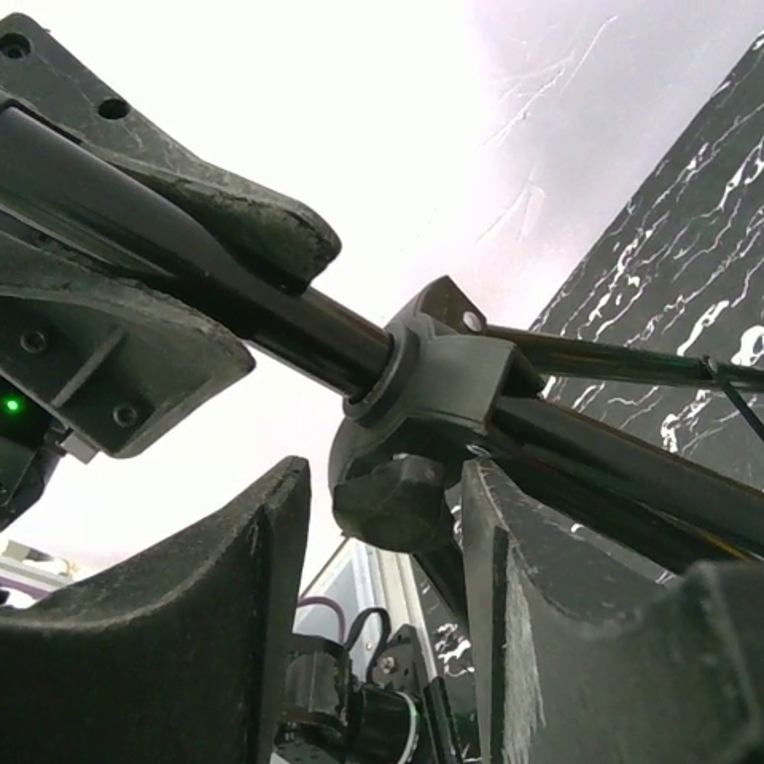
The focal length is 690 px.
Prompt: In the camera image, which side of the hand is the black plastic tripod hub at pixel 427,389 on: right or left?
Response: Right.

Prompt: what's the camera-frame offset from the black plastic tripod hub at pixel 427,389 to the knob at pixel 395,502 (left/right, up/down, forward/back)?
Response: 0.3 in left, 1.0 in down, 0.1 in back.

